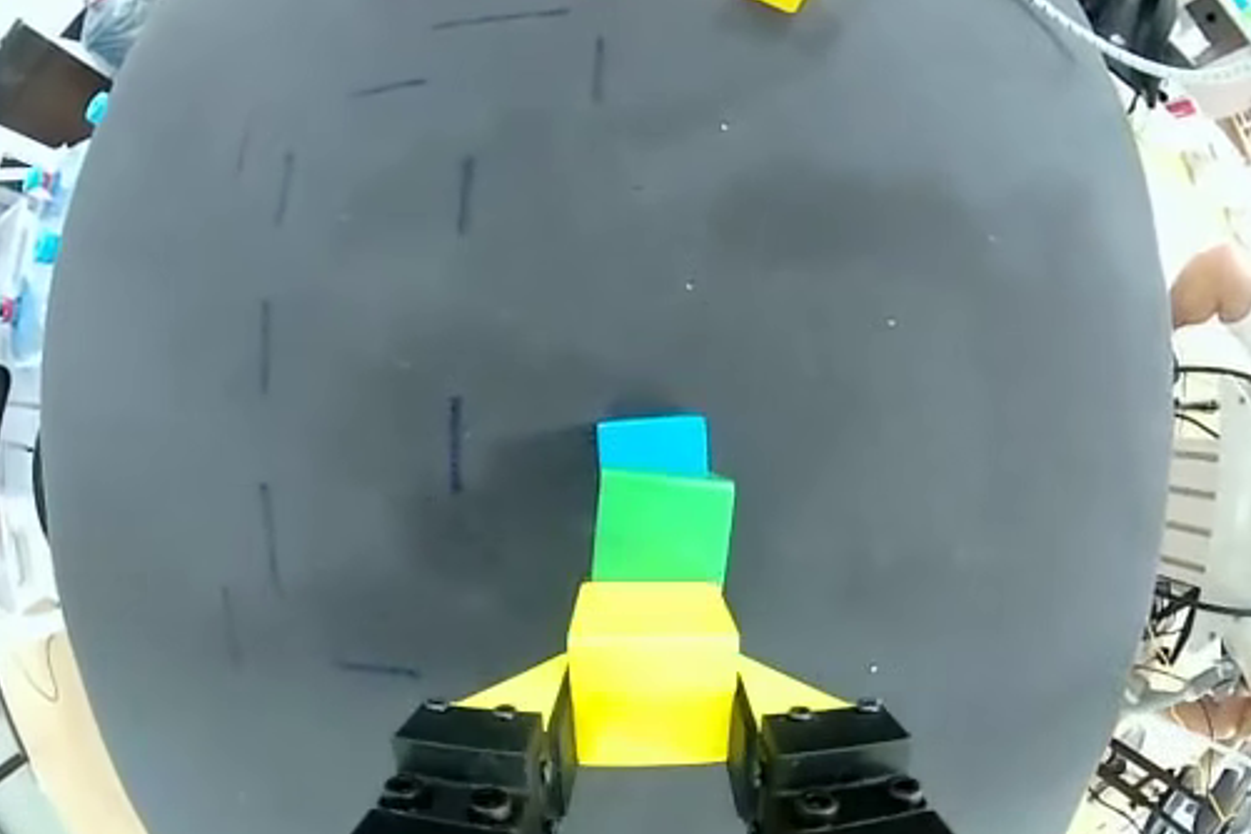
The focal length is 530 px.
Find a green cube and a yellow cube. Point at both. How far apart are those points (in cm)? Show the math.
Green cube: at (662, 528), depth ≈ 11.7 cm
Yellow cube: at (652, 650), depth ≈ 9.3 cm
Gap in the image plane ≈ 2.0 cm
Depth gap = 11.7 - 9.3 = 2.4 cm
Straight-line distance = √(gap in the image plane² + depth gap²) = √(2.0² + 2.4²) = 3.1 cm
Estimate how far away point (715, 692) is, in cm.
9.4
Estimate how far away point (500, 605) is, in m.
0.176
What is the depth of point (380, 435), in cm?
16.8
